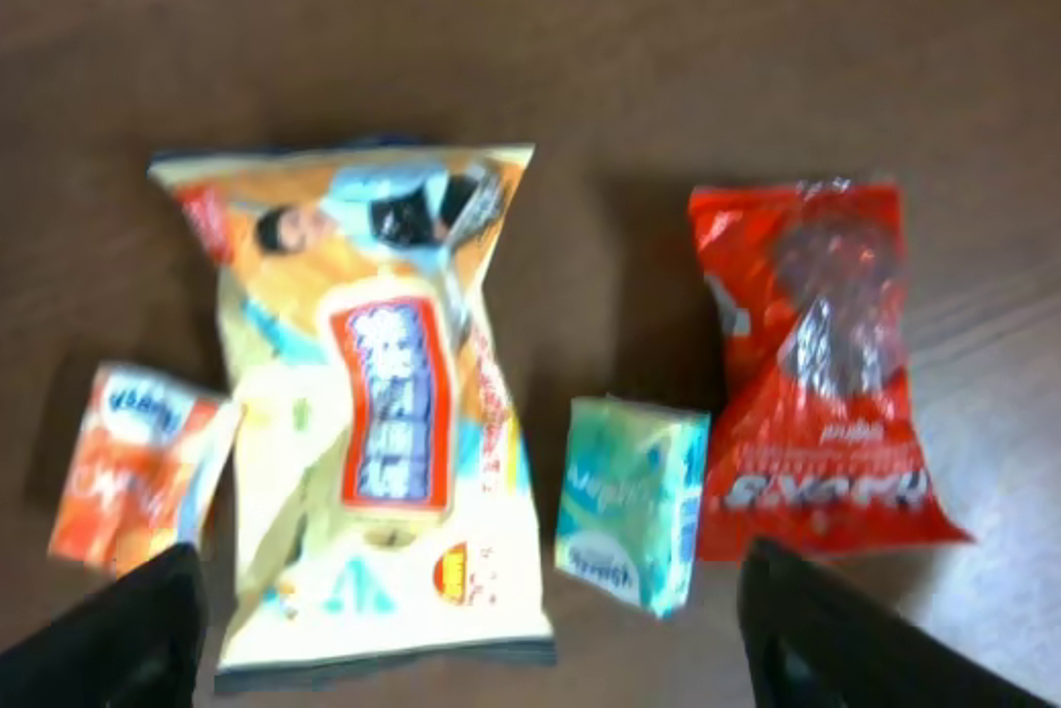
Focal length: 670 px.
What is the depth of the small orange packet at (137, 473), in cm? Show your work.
Real span ≈ 5.2 cm
Edges: (73, 455), (211, 495)
Span in pixels = sqrt((211 - 73)^2 + (495 - 455)^2) = 144 px
Depth = focal length * real span / span in pixels = 670 * 5.2 / 144 = 24.2 cm
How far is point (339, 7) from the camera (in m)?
0.277
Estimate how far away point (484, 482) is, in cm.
25.1
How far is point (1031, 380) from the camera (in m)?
0.313
